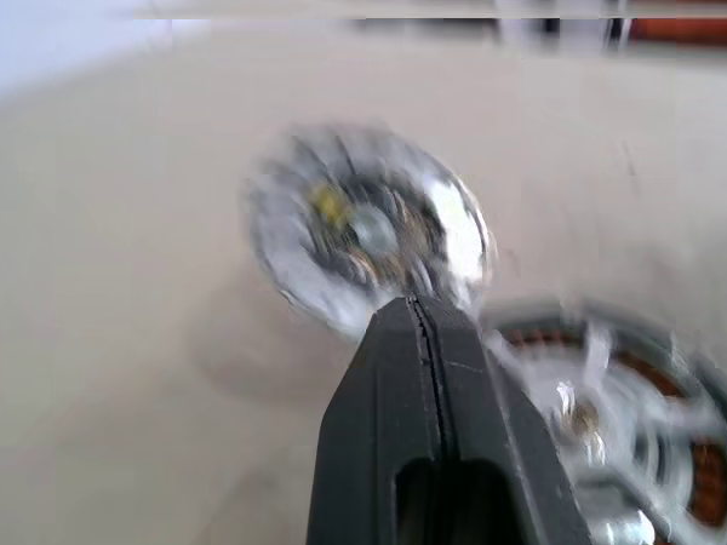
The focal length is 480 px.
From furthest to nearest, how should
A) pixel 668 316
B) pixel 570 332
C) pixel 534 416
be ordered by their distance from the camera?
1. pixel 668 316
2. pixel 570 332
3. pixel 534 416

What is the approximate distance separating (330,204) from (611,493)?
11.4cm

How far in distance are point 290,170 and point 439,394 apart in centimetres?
11.6

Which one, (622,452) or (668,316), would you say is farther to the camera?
(668,316)

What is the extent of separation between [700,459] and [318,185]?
13.3 centimetres

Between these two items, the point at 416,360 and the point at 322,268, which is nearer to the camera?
the point at 416,360

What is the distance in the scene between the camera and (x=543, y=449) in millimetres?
61

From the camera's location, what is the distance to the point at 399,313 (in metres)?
0.082

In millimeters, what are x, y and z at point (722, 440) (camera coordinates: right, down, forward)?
(92, 43, 119)

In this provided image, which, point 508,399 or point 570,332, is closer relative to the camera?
point 508,399

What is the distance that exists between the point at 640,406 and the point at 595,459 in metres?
0.021

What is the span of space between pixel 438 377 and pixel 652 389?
0.313ft

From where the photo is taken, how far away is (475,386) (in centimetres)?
6.5

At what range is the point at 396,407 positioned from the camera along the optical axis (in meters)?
0.061

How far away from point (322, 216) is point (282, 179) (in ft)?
0.062

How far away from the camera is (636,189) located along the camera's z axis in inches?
9.30

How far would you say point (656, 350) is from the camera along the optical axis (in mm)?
138

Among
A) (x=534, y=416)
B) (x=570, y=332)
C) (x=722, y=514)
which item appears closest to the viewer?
(x=534, y=416)

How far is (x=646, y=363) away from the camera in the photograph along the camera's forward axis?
0.134 metres

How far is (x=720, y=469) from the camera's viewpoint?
11.4 cm

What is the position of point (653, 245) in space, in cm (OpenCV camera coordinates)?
(12.8, -1.2, 20.6)

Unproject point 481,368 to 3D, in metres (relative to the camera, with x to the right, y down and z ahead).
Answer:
(0.017, 0.014, 0.068)

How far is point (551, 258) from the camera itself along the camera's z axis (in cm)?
20.2
